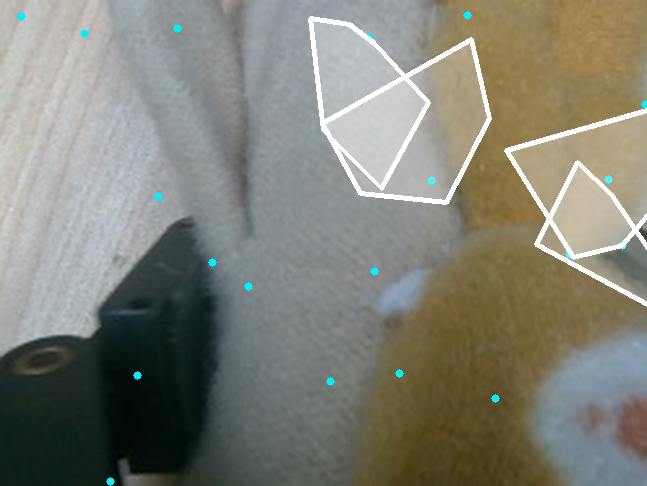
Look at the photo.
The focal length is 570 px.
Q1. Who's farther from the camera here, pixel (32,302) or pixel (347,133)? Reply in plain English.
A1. It's pixel (32,302).

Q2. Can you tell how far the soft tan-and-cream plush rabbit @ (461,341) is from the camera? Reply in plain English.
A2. It's about 0.06 m away.

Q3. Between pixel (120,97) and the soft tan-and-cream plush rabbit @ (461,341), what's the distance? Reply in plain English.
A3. Roughly 0.09 m in a straight line.

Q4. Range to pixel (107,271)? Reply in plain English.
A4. 0.11 m or so.

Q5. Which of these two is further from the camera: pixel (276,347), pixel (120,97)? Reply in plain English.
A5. Pixel (120,97) is more distant.

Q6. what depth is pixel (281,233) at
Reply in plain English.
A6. Around 0.08 m.

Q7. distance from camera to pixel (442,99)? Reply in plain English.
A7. That's 0.08 m.

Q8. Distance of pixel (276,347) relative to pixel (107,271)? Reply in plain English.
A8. roughly 0.05 m

